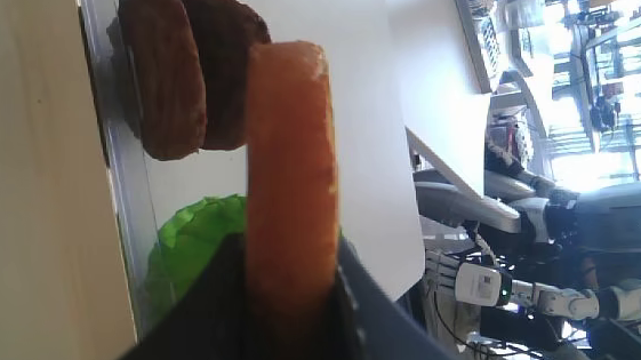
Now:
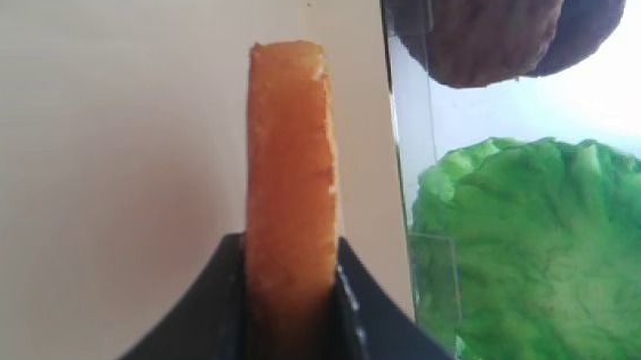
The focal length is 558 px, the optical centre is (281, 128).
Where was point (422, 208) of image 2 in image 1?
[156, 257]
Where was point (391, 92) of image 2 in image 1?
[108, 166]
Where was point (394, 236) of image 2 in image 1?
[115, 278]
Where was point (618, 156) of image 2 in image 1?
hidden
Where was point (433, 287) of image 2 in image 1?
hidden
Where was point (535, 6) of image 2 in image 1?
[186, 102]
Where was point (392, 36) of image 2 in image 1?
[117, 122]
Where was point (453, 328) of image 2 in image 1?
hidden
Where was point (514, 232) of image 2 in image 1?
hidden
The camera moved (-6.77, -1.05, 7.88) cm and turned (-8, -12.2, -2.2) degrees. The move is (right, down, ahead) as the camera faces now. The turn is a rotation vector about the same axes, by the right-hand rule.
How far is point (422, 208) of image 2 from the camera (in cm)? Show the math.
In image 1: (156, 257)
Lens distortion: small
Corrected for the turn = (156, 257) rotated by (8, 12.2, 2.2) degrees = (275, 172)
Disparity in x = 275 - 422 = -147 px
Pixels from centre = 275 - 281 = -6 px
Depth = (focal length · move right - pixels from centre · move ahead) / disparity = (558 · (-6.77) - (-6) · 7.88) / (-147) = (-3777.66 - (-47.28)) / (-147) = -3730.38 / (-147) = 25.4 cm
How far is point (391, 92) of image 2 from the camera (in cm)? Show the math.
In image 1: (108, 166)
Lens distortion: small
Corrected for the turn = (108, 166) rotated by (8, 12.2, 2.2) degrees = (232, 84)
Disparity in x = 232 - 391 = -159 px
Pixels from centre = 232 - 281 = -49 px
Depth = (focal length · move right - pixels from centre · move ahead) / disparity = (558 · (-6.77) - (-49) · 7.88) / (-159) = (-3777.66 - (-386.12)) / (-159) = -3391.54 / (-159) = 21.3 cm
